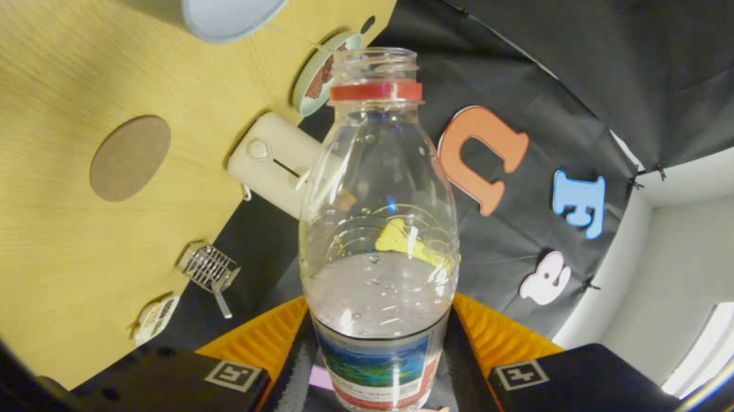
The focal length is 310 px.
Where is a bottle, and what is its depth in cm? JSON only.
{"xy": [381, 258], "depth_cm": 9.5}
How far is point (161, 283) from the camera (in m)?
0.460
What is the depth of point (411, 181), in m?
0.098
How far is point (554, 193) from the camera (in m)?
1.065
